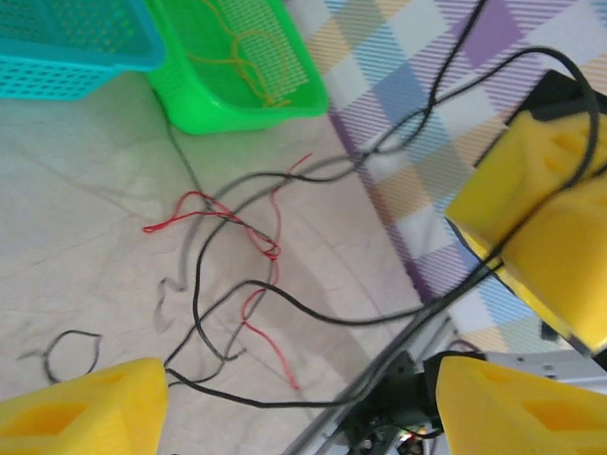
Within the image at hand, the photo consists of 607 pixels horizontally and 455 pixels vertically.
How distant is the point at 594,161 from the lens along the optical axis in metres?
0.09

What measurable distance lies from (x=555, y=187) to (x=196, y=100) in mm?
389

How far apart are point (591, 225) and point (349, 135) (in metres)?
0.80

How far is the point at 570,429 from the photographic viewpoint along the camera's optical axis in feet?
0.21

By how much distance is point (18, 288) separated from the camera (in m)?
0.29

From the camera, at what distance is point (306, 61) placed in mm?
588

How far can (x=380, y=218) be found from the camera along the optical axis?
76.0 cm

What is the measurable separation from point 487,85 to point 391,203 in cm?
27.7

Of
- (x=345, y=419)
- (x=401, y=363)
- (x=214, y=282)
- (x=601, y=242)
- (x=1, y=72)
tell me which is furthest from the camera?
(x=401, y=363)

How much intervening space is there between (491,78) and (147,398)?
752 millimetres

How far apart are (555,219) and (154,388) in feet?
0.30

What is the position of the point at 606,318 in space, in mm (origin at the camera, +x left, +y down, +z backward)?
(-62, 19, -81)

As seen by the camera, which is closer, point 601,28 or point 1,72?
point 1,72

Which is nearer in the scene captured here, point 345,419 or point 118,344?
point 118,344

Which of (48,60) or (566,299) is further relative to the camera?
(48,60)

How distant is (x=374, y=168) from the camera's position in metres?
0.83

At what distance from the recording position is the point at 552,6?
2.005ft

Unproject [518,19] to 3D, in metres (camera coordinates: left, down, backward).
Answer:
(-0.348, -0.337, -0.639)

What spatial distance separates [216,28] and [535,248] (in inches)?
25.38

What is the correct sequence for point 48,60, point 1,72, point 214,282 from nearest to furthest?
point 48,60
point 1,72
point 214,282

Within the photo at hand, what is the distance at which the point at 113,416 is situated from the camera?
0.07 metres

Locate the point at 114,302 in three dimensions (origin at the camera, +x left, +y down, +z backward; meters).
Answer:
(0.165, 0.066, -0.340)

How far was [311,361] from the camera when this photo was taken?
0.48m
